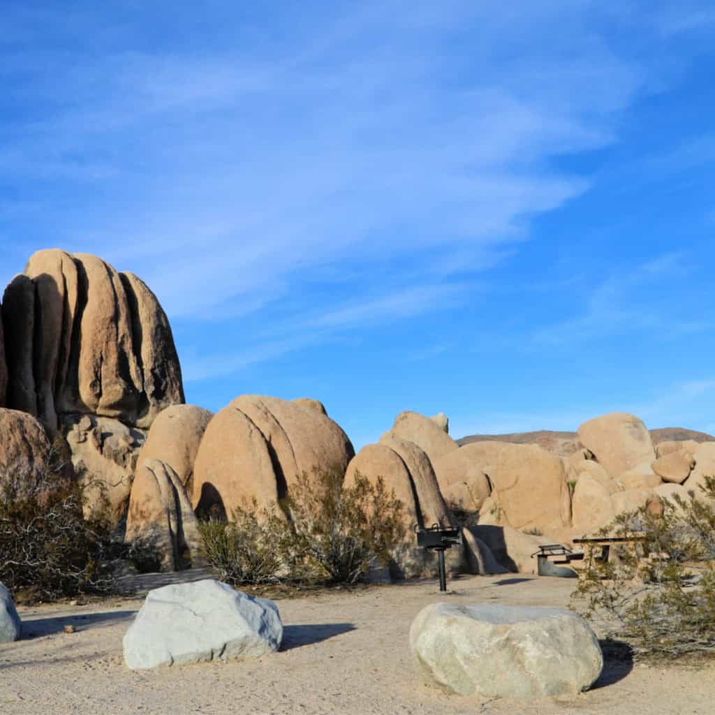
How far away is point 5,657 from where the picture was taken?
8.45 meters

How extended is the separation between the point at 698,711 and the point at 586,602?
17.7 ft

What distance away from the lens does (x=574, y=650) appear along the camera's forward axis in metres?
6.61

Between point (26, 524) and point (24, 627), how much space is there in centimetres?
293

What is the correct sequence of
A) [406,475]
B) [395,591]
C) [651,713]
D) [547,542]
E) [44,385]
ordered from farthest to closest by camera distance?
[44,385], [547,542], [406,475], [395,591], [651,713]

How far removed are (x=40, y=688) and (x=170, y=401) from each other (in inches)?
938

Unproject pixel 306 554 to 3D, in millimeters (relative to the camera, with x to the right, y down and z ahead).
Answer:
(-843, 3230, 14336)

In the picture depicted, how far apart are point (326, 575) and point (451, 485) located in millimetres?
12712

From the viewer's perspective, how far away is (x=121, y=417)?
29.3 m

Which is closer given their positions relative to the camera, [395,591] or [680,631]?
[680,631]

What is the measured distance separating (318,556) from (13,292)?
61.8ft

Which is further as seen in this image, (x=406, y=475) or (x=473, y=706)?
(x=406, y=475)

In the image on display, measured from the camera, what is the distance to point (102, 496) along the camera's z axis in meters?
14.8

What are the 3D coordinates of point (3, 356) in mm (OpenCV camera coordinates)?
(-10890, -32, 26859)

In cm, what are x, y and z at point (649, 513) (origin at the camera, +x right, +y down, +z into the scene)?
(298, 159, 891)

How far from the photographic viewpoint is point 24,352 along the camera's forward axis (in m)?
28.0

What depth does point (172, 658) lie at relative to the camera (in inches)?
307

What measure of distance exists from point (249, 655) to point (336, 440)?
11.5 m

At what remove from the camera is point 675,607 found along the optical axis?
24.6ft

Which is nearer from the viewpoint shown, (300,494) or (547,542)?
(300,494)

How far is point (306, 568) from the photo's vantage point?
14219mm

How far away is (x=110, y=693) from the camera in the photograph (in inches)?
273

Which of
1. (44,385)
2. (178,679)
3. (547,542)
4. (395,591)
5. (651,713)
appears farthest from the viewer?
(44,385)
